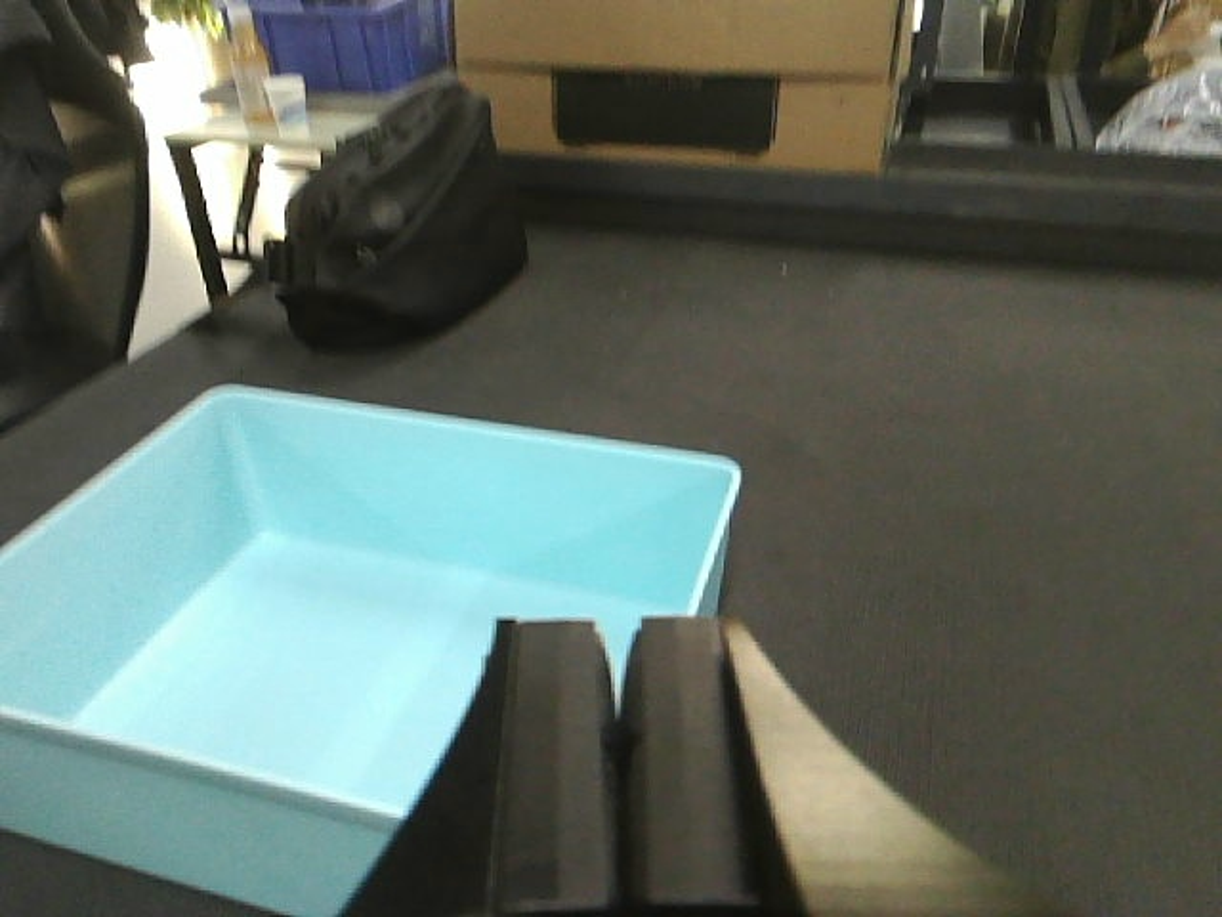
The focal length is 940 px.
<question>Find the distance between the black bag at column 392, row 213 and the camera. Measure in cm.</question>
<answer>It's 83.3 centimeters away.</answer>
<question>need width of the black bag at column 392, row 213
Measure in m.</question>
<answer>It's about 0.186 meters across.</answer>
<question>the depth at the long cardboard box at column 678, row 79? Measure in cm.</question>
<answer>The long cardboard box at column 678, row 79 sits about 107.7 centimeters away.</answer>
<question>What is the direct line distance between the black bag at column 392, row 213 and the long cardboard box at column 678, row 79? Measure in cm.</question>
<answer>Somewhere around 41.8 centimeters.</answer>
